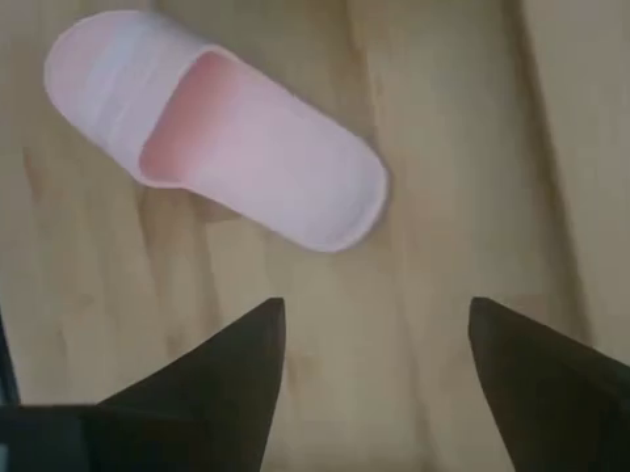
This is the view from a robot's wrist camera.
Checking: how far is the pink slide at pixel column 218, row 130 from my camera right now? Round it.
approx. 28 cm
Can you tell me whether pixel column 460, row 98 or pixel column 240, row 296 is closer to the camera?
pixel column 460, row 98
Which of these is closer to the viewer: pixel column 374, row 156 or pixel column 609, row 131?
pixel column 609, row 131
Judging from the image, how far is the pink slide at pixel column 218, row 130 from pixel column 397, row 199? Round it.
approx. 12 cm
